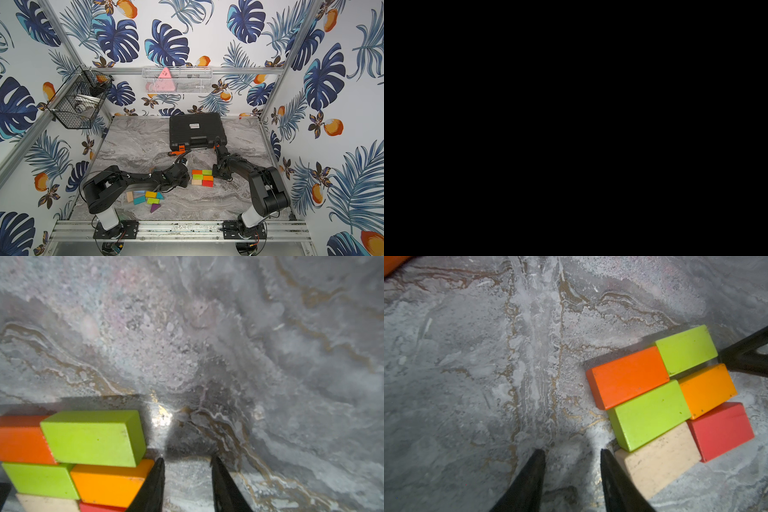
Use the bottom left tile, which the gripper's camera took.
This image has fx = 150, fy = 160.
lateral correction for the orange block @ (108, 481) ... Left
